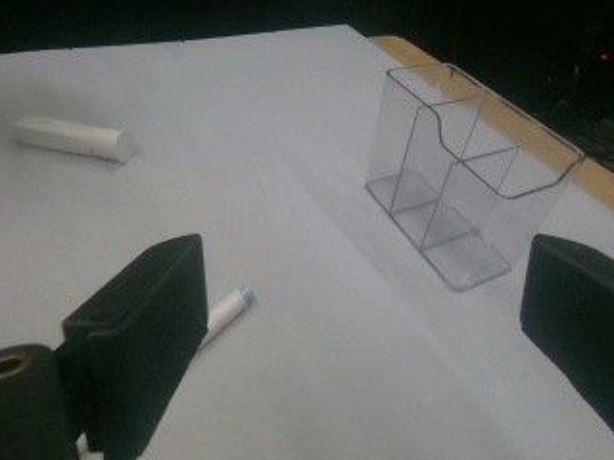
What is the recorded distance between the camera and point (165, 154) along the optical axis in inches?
14.37

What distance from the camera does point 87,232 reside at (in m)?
0.293

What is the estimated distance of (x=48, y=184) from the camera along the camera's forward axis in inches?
12.75

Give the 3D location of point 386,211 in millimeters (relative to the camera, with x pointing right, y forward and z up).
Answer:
(64, 335, 15)

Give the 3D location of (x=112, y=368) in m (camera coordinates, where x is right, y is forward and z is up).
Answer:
(-0.028, 0.060, -0.020)

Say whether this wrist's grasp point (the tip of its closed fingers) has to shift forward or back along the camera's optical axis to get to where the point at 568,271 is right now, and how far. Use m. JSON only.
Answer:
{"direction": "back", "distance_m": 0.035}

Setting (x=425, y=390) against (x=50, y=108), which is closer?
(x=425, y=390)

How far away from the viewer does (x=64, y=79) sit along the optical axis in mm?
437

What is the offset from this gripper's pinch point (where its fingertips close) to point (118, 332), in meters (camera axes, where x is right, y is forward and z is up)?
(-0.039, -0.053, -0.008)

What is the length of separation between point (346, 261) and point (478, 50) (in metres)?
1.537

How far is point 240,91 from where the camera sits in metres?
0.458

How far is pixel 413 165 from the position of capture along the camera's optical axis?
28.9 centimetres

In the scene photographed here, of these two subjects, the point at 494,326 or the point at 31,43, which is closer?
the point at 494,326

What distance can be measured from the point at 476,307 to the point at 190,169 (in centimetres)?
24.8

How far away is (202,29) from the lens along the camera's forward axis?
638mm

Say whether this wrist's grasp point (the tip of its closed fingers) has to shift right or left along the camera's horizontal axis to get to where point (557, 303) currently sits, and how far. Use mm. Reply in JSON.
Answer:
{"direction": "right", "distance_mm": 37}

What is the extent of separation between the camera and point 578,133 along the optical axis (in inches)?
71.18

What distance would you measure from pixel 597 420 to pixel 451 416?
8.6 cm

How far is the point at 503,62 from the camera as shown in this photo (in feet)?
4.962

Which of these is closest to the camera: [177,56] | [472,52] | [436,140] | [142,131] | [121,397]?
[121,397]

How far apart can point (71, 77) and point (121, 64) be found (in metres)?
0.057

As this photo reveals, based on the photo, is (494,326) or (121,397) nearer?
(121,397)

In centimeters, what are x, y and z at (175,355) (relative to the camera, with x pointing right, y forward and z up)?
(-2.4, 7.6, -2.3)

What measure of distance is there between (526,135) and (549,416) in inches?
6.70

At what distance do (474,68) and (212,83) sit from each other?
4.611 ft

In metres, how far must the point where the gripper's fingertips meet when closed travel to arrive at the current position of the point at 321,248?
0.191

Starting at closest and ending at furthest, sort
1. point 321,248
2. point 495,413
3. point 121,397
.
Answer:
point 121,397 < point 495,413 < point 321,248
